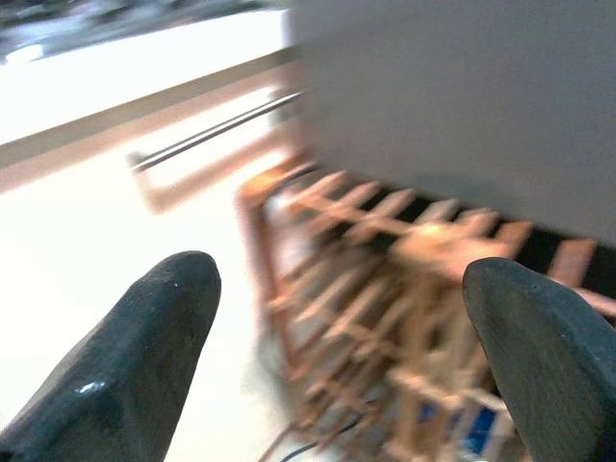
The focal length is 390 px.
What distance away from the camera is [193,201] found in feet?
1.297

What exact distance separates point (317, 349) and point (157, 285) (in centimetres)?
63.5

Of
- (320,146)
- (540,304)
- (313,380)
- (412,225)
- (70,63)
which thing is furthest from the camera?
(313,380)

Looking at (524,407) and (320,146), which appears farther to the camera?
(320,146)

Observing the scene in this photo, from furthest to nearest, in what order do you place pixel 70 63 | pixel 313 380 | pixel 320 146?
pixel 313 380
pixel 320 146
pixel 70 63

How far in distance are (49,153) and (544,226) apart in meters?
0.387

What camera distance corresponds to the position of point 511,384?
0.081m

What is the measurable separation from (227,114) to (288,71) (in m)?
0.084

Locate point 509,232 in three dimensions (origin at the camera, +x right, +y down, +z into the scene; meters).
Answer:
(0.172, 0.000, 0.334)

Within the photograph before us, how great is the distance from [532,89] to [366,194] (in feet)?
0.598

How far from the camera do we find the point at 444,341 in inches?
13.92

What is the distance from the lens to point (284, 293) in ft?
1.768

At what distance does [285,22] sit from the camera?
0.385 meters

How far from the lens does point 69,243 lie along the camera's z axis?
313mm

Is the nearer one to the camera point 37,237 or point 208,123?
point 37,237

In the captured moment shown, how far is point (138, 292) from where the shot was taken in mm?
74

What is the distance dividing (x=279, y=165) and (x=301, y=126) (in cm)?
5.2

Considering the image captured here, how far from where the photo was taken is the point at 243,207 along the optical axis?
448 mm

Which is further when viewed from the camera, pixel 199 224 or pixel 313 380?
pixel 313 380

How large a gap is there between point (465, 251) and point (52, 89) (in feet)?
1.044

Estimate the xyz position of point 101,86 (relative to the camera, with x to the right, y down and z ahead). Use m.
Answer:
(-0.151, -0.107, 0.284)

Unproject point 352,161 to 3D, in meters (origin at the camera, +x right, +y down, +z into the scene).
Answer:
(0.047, -0.077, 0.423)

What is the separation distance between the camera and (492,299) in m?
0.088
